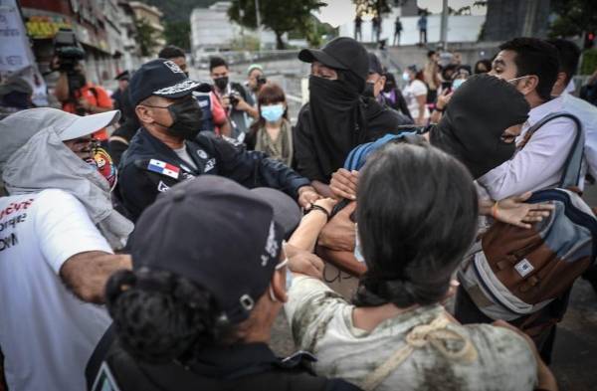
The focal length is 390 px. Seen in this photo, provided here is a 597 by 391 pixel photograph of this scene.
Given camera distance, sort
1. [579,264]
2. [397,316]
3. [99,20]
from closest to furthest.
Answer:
1. [397,316]
2. [579,264]
3. [99,20]

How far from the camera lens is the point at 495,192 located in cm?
180

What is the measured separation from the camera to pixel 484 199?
72.1 inches

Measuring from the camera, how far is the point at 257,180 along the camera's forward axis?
2547 mm

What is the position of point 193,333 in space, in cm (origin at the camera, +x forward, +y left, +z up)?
(75, 20, -27)

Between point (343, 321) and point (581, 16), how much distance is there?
108 feet

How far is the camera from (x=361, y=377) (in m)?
0.99

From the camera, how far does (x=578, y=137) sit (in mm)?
1848

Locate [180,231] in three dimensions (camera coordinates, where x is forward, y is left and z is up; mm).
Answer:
(771, 235, -71)

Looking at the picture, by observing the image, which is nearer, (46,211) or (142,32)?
(46,211)

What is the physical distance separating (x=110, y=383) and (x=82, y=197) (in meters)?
0.89

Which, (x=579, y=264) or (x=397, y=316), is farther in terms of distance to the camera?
(x=579, y=264)

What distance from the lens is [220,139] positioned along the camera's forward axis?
2.57 m

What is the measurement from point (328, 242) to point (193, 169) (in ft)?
3.55

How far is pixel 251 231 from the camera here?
0.83 meters

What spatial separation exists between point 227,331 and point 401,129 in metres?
1.99

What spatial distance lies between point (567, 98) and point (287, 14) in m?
45.6

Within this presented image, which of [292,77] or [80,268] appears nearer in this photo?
[80,268]

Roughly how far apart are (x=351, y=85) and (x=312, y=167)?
61cm

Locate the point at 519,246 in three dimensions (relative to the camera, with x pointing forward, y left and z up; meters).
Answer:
(1.67, -0.96, -0.22)

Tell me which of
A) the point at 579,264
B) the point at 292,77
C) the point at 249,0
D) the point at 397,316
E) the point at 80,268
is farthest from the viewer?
the point at 249,0

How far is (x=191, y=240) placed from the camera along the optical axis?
77cm

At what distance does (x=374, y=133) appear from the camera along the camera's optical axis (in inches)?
105
